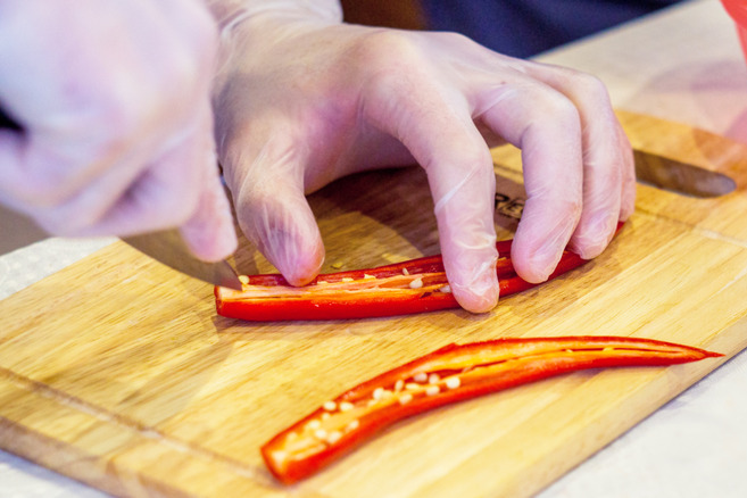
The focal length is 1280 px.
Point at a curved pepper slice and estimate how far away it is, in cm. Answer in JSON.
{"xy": [449, 388], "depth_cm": 33.7}
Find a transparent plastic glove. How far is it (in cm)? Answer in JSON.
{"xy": [423, 121], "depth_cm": 39.0}
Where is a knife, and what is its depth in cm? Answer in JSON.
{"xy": [183, 257], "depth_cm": 35.4}
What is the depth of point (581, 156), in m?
0.40
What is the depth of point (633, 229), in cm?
41.4
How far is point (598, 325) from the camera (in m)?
0.37
